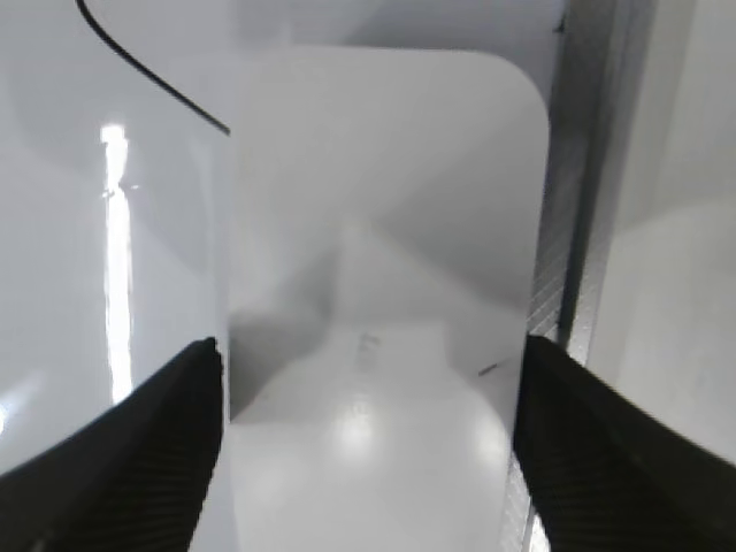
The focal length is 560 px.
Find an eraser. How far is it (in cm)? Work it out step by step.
Pixel: (385, 265)
Edge pixels: (230, 296), (526, 307)
Span in the image = √((526 − 230)² + (307 − 296)²) = 296 px
Actual span ≈ 5.7 cm
Depth = focal length × actual span / span in the image = 560 × 5.7 / 296 = 10.8 cm
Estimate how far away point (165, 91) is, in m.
0.147
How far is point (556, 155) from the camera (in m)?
0.134
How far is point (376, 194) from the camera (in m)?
0.105
